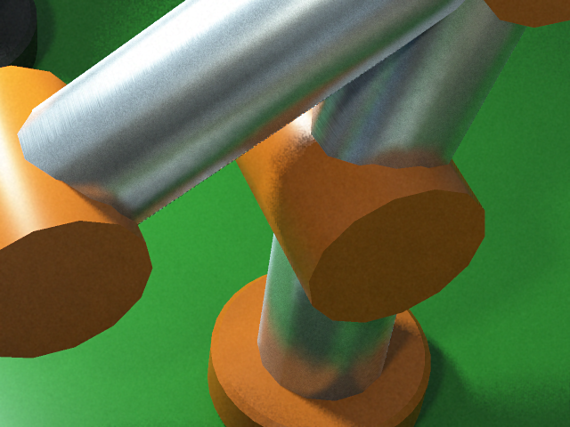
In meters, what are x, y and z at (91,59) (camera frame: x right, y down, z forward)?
(-0.130, -0.104, 1.152)

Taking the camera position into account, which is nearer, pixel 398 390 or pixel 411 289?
pixel 411 289

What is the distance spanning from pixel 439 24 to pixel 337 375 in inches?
9.65

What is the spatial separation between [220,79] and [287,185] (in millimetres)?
95

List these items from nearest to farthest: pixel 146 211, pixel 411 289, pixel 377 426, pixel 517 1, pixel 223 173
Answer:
1. pixel 517 1
2. pixel 146 211
3. pixel 411 289
4. pixel 377 426
5. pixel 223 173

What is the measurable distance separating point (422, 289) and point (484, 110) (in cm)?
32.0

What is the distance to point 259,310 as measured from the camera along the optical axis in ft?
3.214

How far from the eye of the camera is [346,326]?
89.4 cm

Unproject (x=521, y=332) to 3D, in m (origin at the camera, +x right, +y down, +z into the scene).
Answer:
(0.143, 0.072, 1.034)

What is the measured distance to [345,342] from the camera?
904 millimetres

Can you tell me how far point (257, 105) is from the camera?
2.486ft

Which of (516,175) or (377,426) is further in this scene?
(516,175)

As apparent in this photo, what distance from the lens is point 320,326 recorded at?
2.932 feet

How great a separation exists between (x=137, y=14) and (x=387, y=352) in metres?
0.346

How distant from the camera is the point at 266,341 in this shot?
3.075ft

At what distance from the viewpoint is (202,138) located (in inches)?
30.11

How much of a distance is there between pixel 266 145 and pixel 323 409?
172 millimetres

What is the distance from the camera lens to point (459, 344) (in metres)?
1.023

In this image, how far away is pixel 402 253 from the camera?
32.76 inches

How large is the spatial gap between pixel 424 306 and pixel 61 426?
234mm

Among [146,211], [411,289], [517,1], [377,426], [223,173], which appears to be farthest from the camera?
[223,173]

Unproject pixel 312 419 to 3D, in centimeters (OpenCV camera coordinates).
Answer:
(1.5, 11.2, 93.4)

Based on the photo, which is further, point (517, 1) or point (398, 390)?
point (398, 390)
